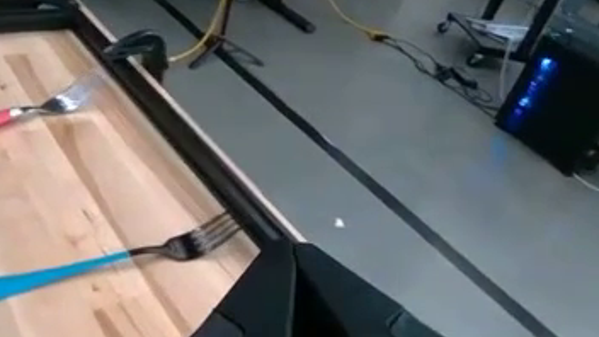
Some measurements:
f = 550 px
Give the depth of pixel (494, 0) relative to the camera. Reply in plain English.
In this image, the depth of pixel (494, 0) is roughly 162.3 in.
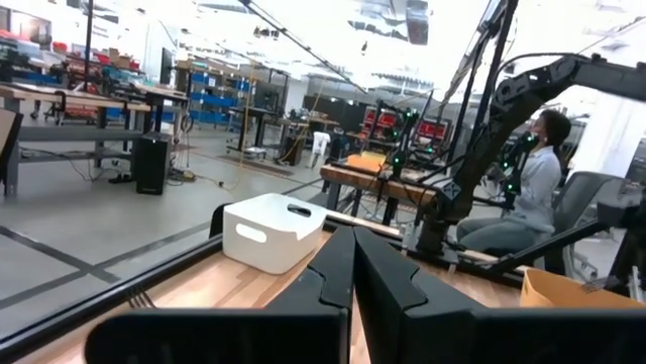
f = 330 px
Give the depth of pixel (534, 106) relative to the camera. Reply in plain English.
In this image, the depth of pixel (534, 106) is roughly 23.3 in.
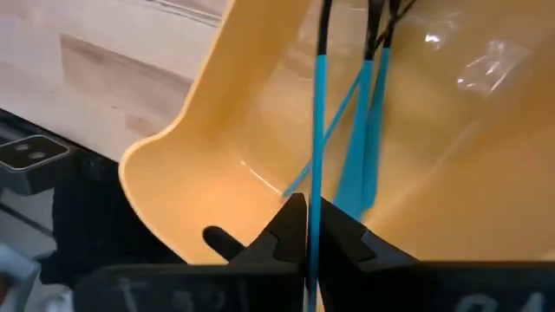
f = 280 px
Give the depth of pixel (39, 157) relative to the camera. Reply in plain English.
In this image, the depth of pixel (39, 157) is roughly 9.2 in.
